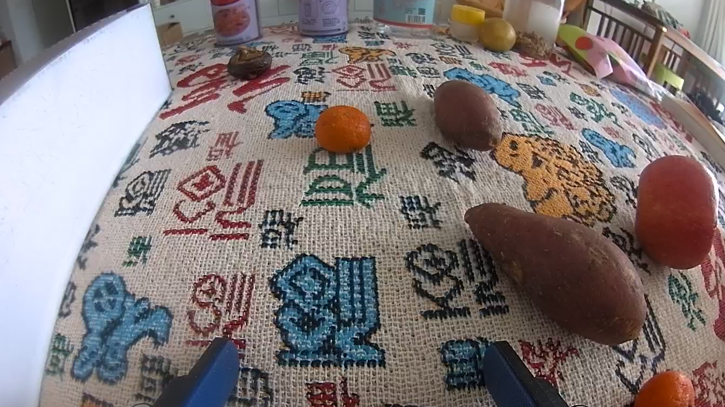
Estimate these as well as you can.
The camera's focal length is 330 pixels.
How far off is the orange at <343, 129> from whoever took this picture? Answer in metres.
0.178 m
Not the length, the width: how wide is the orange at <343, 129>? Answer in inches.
1.3 in
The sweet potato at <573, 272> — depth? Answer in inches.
4.2 in
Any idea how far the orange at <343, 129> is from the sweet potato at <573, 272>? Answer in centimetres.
13.8 cm
